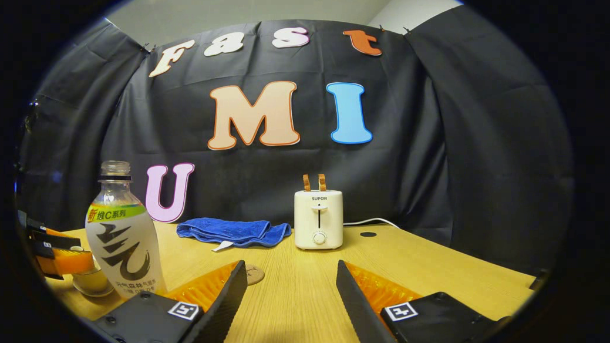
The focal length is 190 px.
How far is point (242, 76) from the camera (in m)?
0.723
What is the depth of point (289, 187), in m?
0.763
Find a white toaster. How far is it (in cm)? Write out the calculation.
Pixel: (319, 214)
Endpoints: (294, 219), (342, 219)
Size in the image = 342 - 294 = 48 px
Actual size ≈ 12.3 cm
Depth = focal length · actual size / size in the image = 190 · 12.3 / 48 = 48.7 cm
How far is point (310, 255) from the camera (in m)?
0.425
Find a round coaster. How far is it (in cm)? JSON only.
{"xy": [254, 271], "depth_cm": 32.8}
